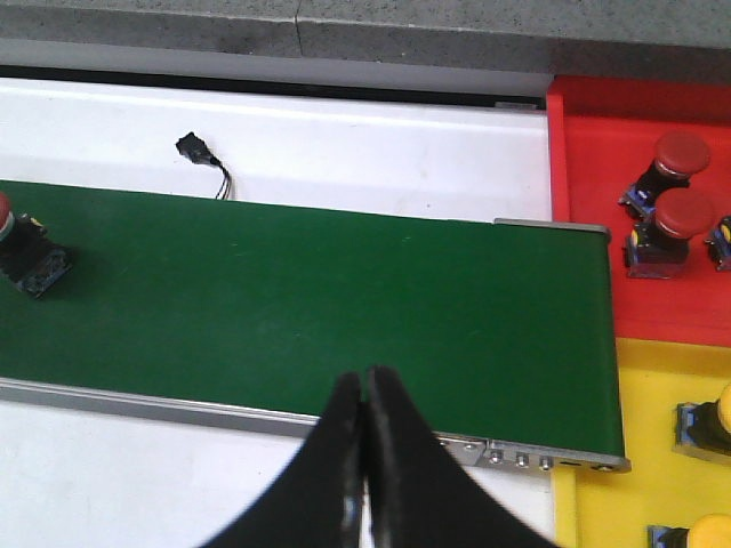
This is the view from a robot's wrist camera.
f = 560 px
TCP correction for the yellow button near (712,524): Right: 17.6 centimetres; down: 15.6 centimetres.
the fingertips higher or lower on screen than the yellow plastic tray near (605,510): Higher.
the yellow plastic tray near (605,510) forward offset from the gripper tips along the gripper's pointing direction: 17.7 centimetres.
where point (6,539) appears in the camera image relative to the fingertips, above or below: Below.
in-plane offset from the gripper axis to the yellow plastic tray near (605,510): Right: 15.1 centimetres; down: 20.1 centimetres.
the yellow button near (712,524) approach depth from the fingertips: 12.1 centimetres.
